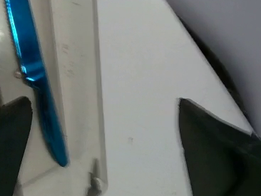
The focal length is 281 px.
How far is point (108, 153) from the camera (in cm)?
34.3
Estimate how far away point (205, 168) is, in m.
0.104
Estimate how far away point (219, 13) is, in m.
0.326
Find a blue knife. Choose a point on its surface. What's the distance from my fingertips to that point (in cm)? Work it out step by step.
Where the fingertips would meet: pixel (103, 104), depth ~ 14.9 cm
Blue knife: pixel (30, 52), depth ~ 23.2 cm
Forward = object depth - fingertip depth = 23.2 - 14.9 = 8.3 cm
Right of the fingertips ~ -6.4 cm
Down from the fingertips ~ -3.3 cm
Straight-line distance = sqrt(forward**2 + right**2 + down**2) = sqrt(8.3**2 + (-6.4)**2 + (-3.3)**2) = 11.0 cm
